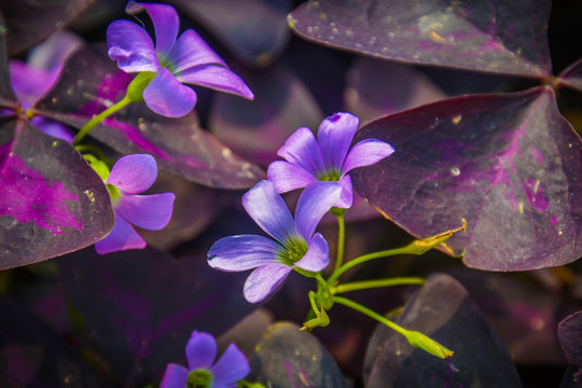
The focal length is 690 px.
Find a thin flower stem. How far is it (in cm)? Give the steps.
Pixel: (377, 283)
Endpoints: (332, 289), (424, 279)
Apparent span = √((424 − 332)² + (289 − 279)²) = 93 px
Physical span ≈ 1.7 cm
Depth = focal length × physical span ÷ apparent span = 690 × 1.7 ÷ 93 = 12.6 cm
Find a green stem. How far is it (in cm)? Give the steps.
Pixel: (400, 330)
Endpoints: (334, 296), (449, 356)
Apparent span = √((449 − 334)² + (356 − 296)²) = 130 px
Physical span ≈ 2.1 cm
Depth = focal length × physical span ÷ apparent span = 690 × 2.1 ÷ 130 = 11.1 cm
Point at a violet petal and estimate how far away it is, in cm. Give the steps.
Pixel: (216, 79)
Endpoints: (178, 72), (253, 95)
Apparent span = √((253 − 178)² + (95 − 72)²) = 78 px
Physical span ≈ 1.3 cm
Depth = focal length × physical span ÷ apparent span = 690 × 1.3 ÷ 78 = 11.5 cm
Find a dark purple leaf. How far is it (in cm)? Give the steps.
Pixel: (141, 123)
Endpoints: (59, 80), (249, 185)
Apparent span = √((249 − 59)² + (185 − 80)²) = 217 px
Physical span ≈ 4.3 cm
Depth = focal length × physical span ÷ apparent span = 690 × 4.3 ÷ 217 = 13.7 cm
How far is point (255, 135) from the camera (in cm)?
16.5
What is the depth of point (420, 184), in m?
0.122
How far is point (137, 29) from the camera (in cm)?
11.3
